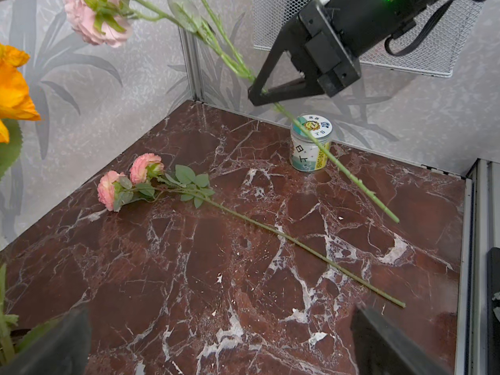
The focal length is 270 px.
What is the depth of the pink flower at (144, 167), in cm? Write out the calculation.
Physical size ≈ 7.3 cm
Endpoints: (130, 175), (161, 158)
Size in the image = √((161 − 130)² + (175 − 158)²) = 35 px
Depth = focal length × physical size ÷ size in the image = 270 × 7.3 ÷ 35 = 56.3 cm
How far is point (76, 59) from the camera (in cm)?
56.1
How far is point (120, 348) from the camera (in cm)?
38.1
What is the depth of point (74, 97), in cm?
57.9
